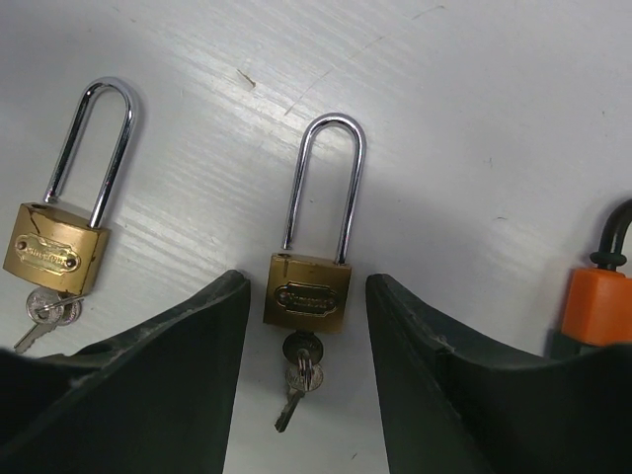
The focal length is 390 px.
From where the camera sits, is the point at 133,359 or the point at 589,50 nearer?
the point at 133,359

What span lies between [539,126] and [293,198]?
0.314 feet

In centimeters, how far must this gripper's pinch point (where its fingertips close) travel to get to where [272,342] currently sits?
2.9

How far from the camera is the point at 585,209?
5.79 inches

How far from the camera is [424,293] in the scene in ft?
0.50

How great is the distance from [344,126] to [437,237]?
0.181ft

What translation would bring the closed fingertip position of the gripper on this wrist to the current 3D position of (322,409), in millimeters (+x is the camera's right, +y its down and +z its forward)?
(6, 53, 9)

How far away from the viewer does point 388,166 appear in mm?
145

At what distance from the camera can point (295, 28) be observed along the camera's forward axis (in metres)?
0.14

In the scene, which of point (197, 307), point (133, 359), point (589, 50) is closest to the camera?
point (133, 359)

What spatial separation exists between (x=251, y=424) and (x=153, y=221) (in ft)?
0.30

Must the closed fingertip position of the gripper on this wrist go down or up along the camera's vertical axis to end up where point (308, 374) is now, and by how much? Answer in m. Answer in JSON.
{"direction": "down", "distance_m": 0.035}

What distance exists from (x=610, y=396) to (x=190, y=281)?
0.454 feet

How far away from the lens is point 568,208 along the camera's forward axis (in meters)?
0.15

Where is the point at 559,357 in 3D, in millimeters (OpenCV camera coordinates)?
(94, 47, 146)

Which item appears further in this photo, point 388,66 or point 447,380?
point 388,66

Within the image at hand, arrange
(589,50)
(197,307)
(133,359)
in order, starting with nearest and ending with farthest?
(133,359)
(197,307)
(589,50)

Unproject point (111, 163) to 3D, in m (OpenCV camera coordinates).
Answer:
(-0.074, -0.026, 0.141)

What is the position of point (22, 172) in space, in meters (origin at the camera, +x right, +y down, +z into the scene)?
(-0.111, -0.023, 0.146)

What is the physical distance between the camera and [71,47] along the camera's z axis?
0.459 feet

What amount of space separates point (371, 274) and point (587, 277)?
0.256 ft

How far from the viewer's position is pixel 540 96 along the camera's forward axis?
0.14 metres

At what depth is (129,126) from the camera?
0.14 metres

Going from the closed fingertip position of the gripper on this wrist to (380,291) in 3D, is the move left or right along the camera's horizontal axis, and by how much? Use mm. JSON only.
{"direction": "right", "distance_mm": 24}

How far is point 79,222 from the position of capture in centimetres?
14.2

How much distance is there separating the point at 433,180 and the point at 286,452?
12.6 cm

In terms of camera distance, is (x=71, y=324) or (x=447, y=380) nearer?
(x=447, y=380)
